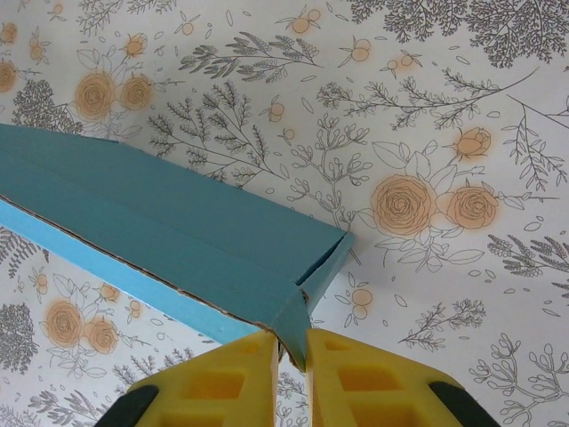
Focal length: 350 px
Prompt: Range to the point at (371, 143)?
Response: 22.8 cm

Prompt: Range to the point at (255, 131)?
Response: 24.9 cm

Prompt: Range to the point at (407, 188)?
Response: 22.1 cm

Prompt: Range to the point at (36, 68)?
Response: 30.5 cm

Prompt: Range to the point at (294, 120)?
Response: 24.2 cm

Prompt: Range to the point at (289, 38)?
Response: 24.3 cm

